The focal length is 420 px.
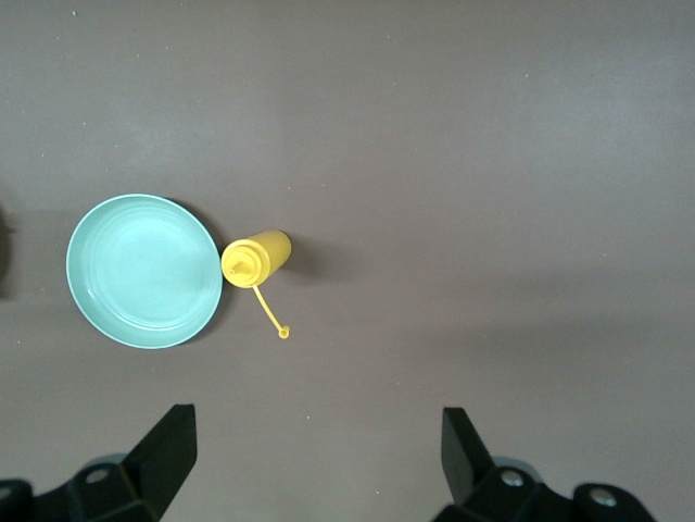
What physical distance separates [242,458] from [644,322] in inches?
22.70

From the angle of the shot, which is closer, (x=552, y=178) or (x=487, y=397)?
(x=552, y=178)

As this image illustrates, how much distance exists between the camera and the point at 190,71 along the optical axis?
0.506m

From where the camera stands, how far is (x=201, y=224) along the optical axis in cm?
51.1

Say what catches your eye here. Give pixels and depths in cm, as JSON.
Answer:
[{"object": "mint green plate", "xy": [144, 270], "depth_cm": 54.4}, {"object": "yellow squeeze bottle", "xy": [258, 258], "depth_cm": 39.0}]

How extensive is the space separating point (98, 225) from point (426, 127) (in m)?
0.428

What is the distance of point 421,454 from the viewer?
58.7 centimetres

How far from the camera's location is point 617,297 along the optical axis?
0.540 meters

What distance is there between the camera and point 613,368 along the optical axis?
1.826 ft

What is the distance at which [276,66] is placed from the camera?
503mm

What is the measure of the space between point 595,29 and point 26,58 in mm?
683

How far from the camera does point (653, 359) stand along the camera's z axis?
1.814 feet

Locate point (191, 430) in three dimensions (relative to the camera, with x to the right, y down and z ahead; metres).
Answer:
(-0.056, 0.059, 0.147)

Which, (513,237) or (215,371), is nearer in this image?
(513,237)

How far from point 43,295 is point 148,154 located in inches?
9.52

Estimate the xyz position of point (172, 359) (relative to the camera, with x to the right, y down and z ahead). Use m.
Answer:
(-0.243, 0.132, 0.571)

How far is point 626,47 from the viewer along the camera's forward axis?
0.490m

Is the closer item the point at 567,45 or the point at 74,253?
the point at 567,45
